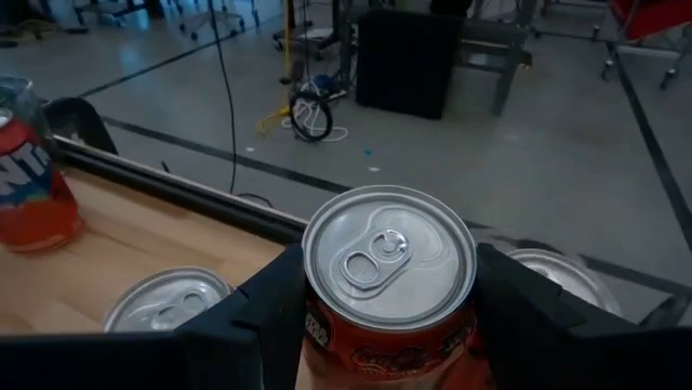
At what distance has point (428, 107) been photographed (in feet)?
7.668

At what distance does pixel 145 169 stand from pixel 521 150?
2176 mm

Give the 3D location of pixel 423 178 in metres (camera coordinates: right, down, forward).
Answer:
(0.395, -0.108, 1.901)

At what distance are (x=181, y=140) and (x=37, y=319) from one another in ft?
6.819

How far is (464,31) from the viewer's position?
7.305 feet

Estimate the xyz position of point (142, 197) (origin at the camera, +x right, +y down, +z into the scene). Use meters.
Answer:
(-0.238, -0.001, 0.401)

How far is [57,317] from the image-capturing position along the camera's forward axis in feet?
0.932

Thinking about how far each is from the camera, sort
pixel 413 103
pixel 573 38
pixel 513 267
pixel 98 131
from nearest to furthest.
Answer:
1. pixel 513 267
2. pixel 98 131
3. pixel 413 103
4. pixel 573 38

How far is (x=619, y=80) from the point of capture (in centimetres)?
304.0

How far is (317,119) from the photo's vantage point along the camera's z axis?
2188 mm

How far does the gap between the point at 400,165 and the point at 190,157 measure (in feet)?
3.923

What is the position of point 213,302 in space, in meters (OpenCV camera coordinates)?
(-0.062, 0.047, 0.159)

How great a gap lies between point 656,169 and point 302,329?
2655mm

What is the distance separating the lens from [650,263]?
4.871 ft

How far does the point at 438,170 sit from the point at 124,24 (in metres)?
4.141

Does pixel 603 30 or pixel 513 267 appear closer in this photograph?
pixel 513 267

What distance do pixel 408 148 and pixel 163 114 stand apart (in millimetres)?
1680

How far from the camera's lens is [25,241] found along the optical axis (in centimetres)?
31.5

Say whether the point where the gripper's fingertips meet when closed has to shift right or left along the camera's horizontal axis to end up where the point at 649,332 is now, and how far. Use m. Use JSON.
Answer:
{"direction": "right", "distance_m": 0.028}

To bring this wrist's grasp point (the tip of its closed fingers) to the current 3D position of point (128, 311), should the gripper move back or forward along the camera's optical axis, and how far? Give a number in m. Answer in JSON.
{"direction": "forward", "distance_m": 0.048}

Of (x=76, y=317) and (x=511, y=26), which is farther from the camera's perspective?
(x=511, y=26)

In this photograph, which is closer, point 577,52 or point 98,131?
point 98,131

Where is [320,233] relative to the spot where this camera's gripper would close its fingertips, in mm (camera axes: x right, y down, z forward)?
(-20, -7, 3)

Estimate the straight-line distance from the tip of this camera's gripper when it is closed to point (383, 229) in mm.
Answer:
10

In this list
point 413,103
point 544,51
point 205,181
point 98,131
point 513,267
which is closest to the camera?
point 513,267

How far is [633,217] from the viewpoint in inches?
67.16

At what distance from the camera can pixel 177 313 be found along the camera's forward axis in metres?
0.155
